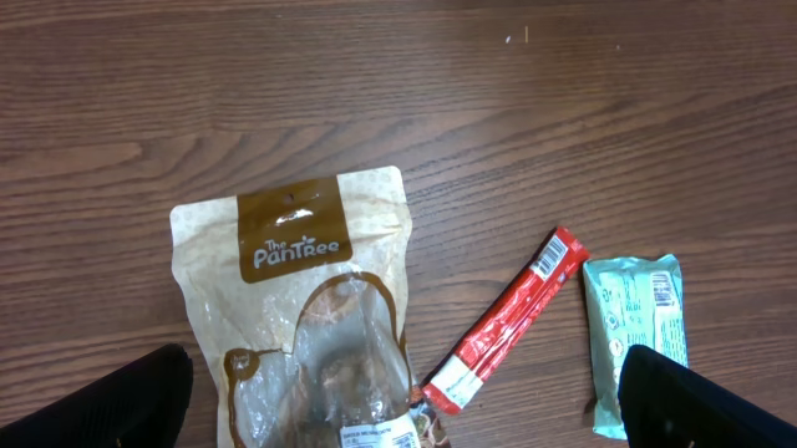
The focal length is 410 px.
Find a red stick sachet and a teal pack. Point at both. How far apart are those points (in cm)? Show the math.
Red stick sachet: pixel (491, 337), depth ≈ 28.7 cm
Teal pack: pixel (635, 286), depth ≈ 29.6 cm
Difference in the image plane ≈ 11.4 cm
Depth difference = 29.6 − 28.7 = 0.9 cm
Distance = √(difference in the image plane² + depth difference²) = √(11.4² + 0.9²) = 11.4 cm
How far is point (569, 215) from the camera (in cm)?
31.3
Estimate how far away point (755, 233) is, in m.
0.338
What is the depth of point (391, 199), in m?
0.285
